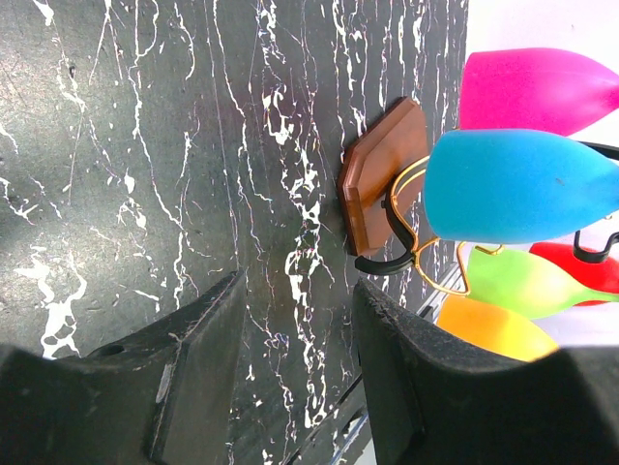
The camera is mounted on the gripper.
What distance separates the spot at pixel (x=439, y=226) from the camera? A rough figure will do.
Approximately 27 centimeters.
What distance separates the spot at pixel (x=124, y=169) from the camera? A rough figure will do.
Approximately 20 centimeters.
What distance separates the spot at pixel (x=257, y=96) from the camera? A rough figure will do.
Approximately 27 centimeters.
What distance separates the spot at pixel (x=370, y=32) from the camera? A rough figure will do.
Approximately 39 centimeters.
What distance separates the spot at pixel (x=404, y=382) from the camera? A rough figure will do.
Approximately 7 centimeters.
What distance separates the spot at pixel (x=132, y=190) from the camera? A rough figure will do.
Approximately 21 centimeters.
